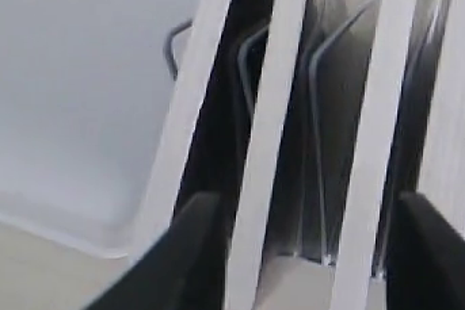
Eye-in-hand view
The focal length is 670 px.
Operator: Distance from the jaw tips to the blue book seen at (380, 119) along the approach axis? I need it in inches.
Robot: around 3.9 in
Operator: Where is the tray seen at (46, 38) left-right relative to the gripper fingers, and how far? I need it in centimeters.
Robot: left by 18.4 cm
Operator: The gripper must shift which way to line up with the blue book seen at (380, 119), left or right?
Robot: right
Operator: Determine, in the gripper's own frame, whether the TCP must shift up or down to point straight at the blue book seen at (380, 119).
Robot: down
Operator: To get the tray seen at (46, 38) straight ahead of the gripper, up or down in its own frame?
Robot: down
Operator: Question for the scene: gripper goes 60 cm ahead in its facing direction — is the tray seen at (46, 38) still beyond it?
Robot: no
